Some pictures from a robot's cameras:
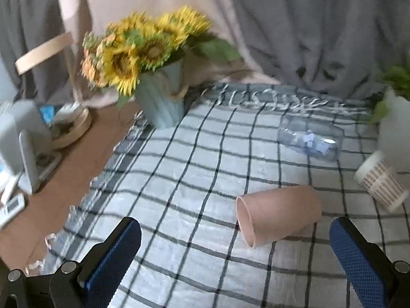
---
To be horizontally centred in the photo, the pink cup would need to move left.
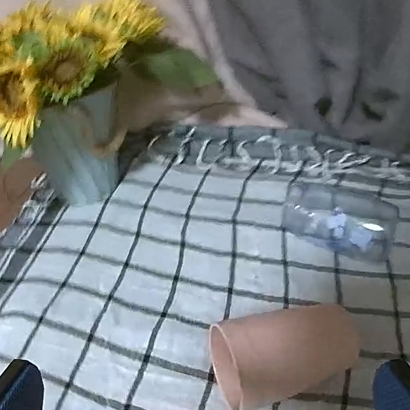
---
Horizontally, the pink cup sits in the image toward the right.
